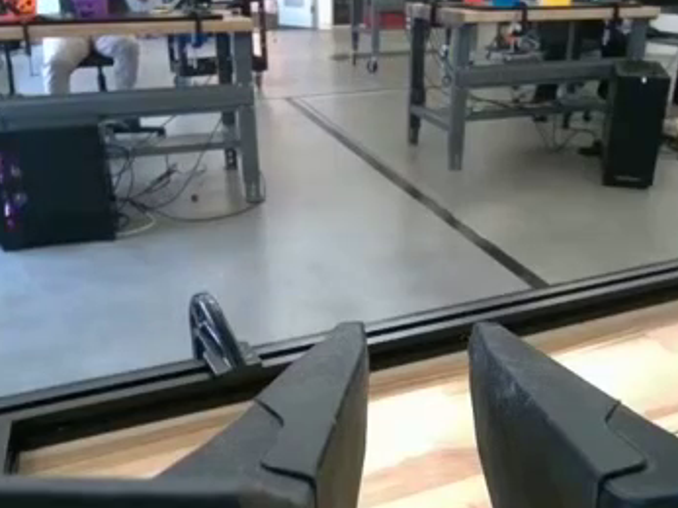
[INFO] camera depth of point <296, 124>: 4.44 m
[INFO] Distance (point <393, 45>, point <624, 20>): 2.96 m
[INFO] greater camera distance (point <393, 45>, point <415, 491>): point <393, 45>
